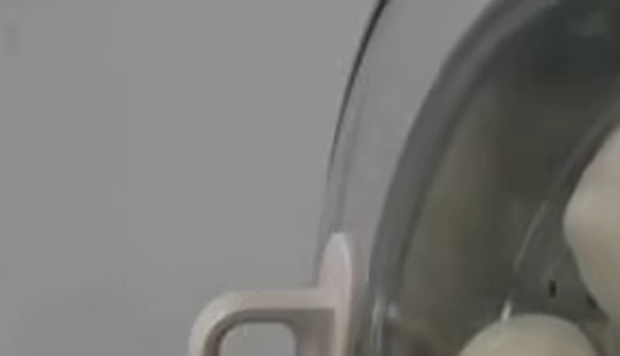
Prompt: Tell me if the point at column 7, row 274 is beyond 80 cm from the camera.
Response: No

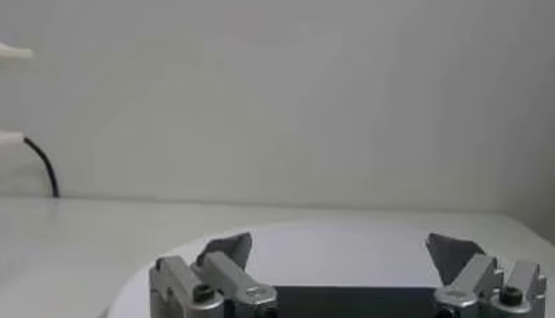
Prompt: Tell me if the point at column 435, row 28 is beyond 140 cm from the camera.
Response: No

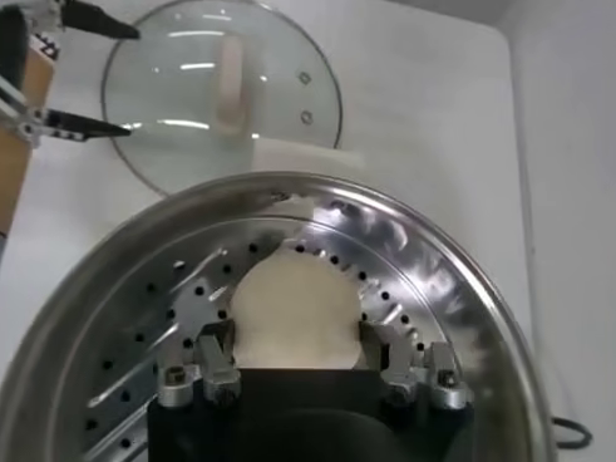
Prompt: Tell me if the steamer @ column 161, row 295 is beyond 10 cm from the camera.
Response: Yes

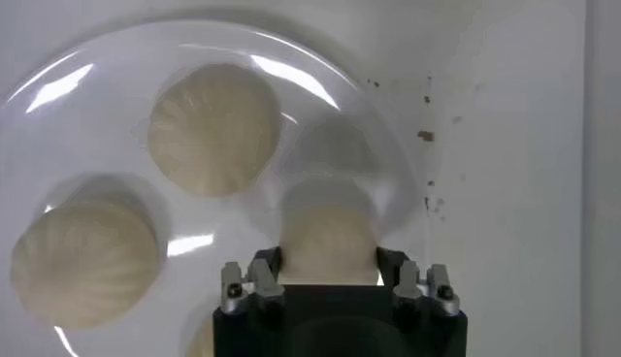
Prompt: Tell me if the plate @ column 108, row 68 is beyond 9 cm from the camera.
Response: Yes

